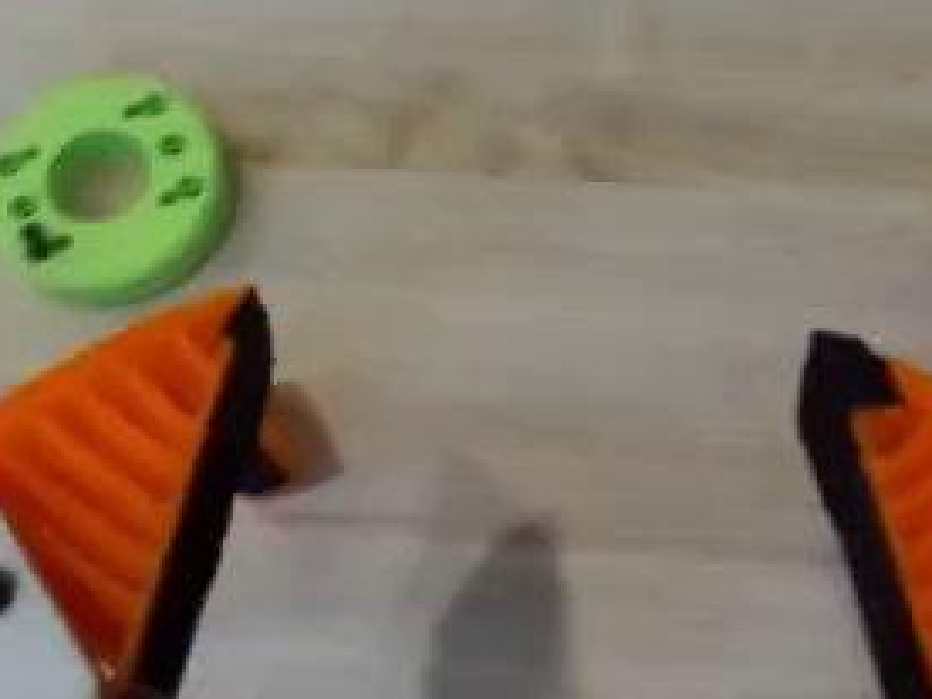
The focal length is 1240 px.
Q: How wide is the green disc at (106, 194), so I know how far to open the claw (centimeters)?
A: about 8.5 cm
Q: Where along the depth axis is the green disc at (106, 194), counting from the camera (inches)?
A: about 18.3 in
